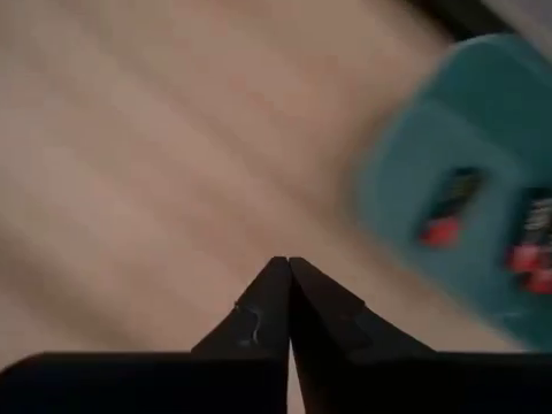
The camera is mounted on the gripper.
**Question:** How far does the black-and-copper Duracell battery seen at (x=461, y=184) sit to either side of the jaws?
**Answer:** right: 11.3 centimetres

**Question:** In the end effector frame, what up/down move lines me up with the teal bin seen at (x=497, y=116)?
**Answer:** up: 3.2 centimetres

**Question:** to reach the teal bin do the jaws go right? (yes/no)
**Answer:** yes

